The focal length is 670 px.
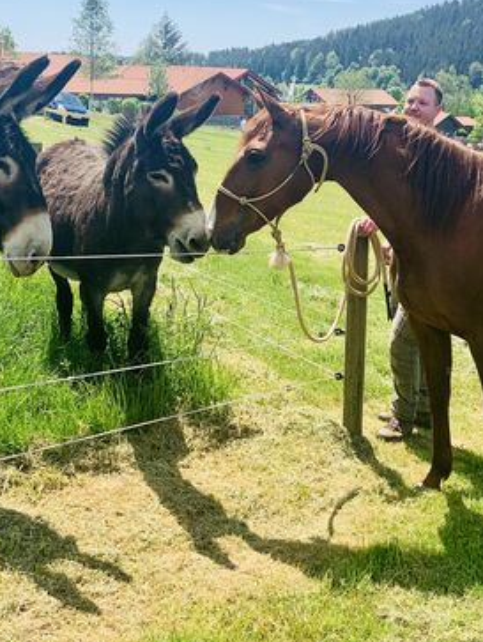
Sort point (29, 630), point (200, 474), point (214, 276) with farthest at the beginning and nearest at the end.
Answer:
point (214, 276), point (200, 474), point (29, 630)

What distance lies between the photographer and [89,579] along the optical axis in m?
3.29

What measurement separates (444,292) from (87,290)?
243cm

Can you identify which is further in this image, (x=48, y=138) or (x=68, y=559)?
(x=48, y=138)

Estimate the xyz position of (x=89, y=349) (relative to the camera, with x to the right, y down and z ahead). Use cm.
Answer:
(-111, 20, 495)

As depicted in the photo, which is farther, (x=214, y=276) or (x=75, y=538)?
(x=214, y=276)

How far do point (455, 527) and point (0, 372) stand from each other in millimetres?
3062

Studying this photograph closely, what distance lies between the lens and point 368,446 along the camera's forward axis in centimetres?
480

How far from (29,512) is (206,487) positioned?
3.35 ft

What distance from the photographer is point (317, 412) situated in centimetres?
520

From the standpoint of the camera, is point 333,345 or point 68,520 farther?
point 333,345

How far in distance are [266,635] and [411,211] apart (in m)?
2.23

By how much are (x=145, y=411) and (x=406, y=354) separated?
75.4 inches

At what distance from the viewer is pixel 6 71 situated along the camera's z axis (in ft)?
12.0

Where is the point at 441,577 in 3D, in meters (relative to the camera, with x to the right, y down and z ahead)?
(1.01, 1.29, 3.40)

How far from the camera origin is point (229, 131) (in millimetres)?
48217

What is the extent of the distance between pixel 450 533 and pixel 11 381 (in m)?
2.91

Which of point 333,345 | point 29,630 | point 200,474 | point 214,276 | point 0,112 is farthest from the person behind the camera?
point 214,276

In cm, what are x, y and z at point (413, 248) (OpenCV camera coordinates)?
(96, -41, 367)

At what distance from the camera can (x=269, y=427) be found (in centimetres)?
491

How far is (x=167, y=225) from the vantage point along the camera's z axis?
4198 mm

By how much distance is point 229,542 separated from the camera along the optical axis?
12.0 feet

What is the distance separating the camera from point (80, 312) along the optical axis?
5.57 meters
